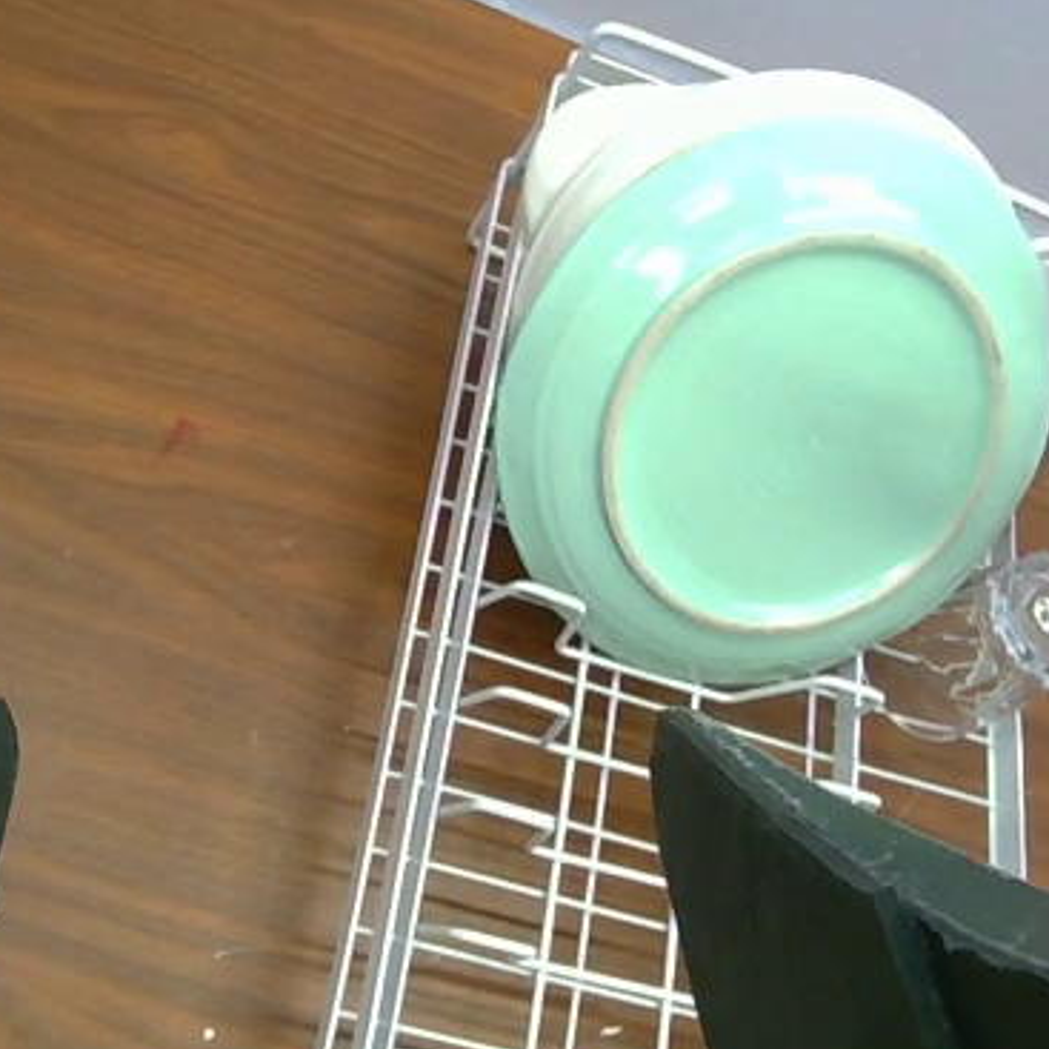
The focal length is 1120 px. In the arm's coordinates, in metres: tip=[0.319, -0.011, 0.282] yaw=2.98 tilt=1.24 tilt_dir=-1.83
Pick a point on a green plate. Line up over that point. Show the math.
Green plate: at (776, 415)
Where the gripper would land: (156, 899)
Offset right in the image ≈ 0.177 m
Offset up in the image ≈ 0.143 m
Image right, in the arm's axes = (cos(yaw), sin(yaw)) = (cos(2.98), sin(2.98)) = (-0.987, 0.161)
Image up, in the arm's axes = (-sin(yaw), cos(yaw)) = (-0.161, -0.987)
Move = offset right × image right + offset up × image up = 0.177 × (-0.987, 0.161) + 0.143 × (-0.161, -0.987) = (-0.198, -0.113) m
Goal = tip + move = (0.319, -0.011) + (-0.198, -0.113) = (0.121, -0.124) m
Distance to move = √((-0.198)² + (-0.113)²) = 0.228 m
Lined up to begin with (within 0.02 m)? 0.228 ≥ 0.02, so no
